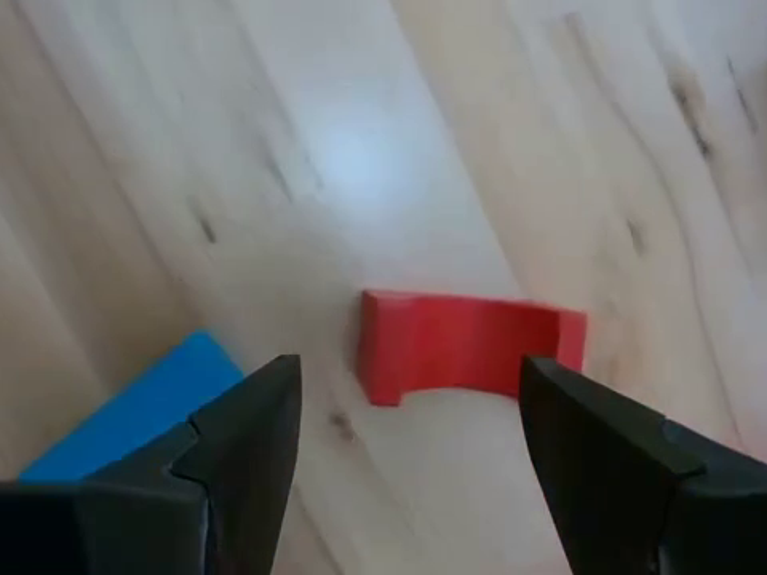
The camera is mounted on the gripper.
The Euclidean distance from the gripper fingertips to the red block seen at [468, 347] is 5.5 centimetres.
